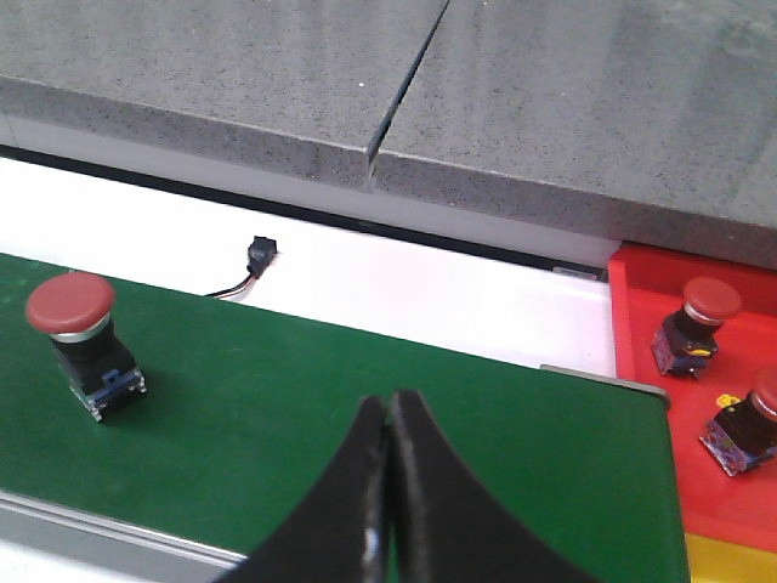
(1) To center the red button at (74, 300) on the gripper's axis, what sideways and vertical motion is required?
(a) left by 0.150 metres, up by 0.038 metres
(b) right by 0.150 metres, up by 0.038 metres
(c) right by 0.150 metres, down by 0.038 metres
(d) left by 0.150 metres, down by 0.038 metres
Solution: d
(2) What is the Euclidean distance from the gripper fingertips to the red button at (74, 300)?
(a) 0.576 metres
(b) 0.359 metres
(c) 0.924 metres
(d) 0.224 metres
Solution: d
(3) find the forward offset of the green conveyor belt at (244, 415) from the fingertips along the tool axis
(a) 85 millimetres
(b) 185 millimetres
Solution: b
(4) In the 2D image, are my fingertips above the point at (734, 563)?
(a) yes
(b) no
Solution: a
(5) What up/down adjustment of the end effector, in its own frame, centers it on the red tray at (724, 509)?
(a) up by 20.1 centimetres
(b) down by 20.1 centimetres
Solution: b
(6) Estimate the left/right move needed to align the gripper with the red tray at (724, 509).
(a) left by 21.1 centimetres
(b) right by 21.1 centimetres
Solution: b
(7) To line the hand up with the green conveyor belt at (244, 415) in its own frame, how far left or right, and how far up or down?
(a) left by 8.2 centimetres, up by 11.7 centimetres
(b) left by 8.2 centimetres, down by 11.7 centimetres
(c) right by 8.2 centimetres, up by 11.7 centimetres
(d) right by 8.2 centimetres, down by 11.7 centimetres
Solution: b
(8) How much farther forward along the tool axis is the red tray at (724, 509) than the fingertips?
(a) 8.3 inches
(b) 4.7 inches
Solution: a
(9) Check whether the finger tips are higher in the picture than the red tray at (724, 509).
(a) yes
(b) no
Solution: a
